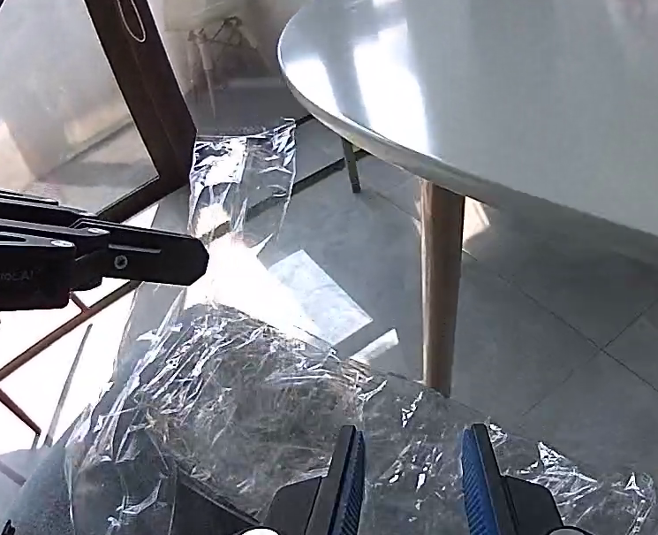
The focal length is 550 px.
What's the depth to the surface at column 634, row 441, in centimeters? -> Approximately 76.9 centimeters.
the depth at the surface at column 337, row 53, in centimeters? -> I'd estimate 29.9 centimeters.
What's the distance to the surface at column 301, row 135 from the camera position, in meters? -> 1.898 meters, roughly.
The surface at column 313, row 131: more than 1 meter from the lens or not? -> Yes
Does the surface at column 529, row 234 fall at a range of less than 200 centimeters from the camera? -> Yes
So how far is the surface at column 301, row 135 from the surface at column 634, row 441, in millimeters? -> Around 1486 millimeters, point to point.
